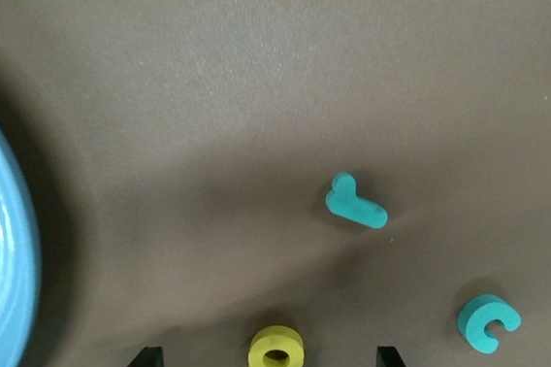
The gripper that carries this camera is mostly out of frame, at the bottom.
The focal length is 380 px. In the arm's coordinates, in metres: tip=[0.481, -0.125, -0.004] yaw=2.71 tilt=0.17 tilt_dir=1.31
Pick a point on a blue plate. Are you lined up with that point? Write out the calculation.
Blue plate: pixel (10, 236)
Where the gripper would land: (270, 356)
Offset right in the image ≈ -0.094 m
Offset up in the image ≈ 0.061 m
Image right, in the arm's axes = (cos(yaw), sin(yaw)) = (cos(2.71), sin(2.71)) = (-0.908, 0.418)
Image up, in the arm's axes = (-sin(yaw), cos(yaw)) = (-0.418, -0.908)
Move = offset right · image right + offset up · image up = -0.094 · (-0.908, 0.418) + 0.061 · (-0.418, -0.908) = (0.060, -0.095) m
Goal = tip + move = (0.481, -0.125) + (0.060, -0.095) = (0.541, -0.220) m
Distance to move = √(0.060² + (-0.095)²) = 0.112 m
Lined up (within 0.02 m)? 0.112 ≥ 0.02, so no
